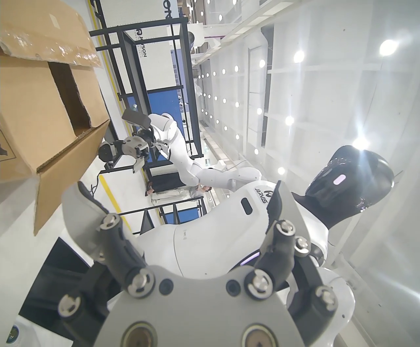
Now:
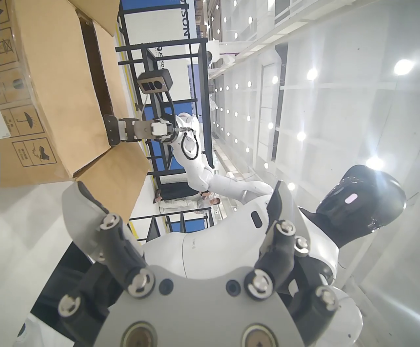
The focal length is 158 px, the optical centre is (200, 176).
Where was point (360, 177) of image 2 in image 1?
[348, 158]
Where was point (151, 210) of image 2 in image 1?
[143, 202]
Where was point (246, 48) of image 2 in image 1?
[231, 30]
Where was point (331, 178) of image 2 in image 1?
[319, 161]
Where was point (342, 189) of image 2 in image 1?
[330, 171]
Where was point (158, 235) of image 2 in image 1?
[151, 227]
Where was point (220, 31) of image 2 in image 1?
[204, 13]
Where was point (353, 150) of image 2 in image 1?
[339, 132]
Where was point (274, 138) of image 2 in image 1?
[263, 124]
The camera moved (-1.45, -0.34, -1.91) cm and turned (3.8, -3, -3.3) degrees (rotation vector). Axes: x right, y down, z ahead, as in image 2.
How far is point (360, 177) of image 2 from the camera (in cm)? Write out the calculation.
Match in image 1: (348, 158)
Lens distortion: too large to triangulate
Estimated depth: about 44.7 cm
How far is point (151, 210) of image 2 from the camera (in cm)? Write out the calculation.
Match in image 1: (143, 202)
Lens distortion: small
With the camera's turn undone = (143, 202) rotated by (-3.8, 3, 3.3) degrees = (150, 209)
Shift in x = 150 - 151 = -1 px, too small to triangulate
Estimated depth: about 306.2 cm
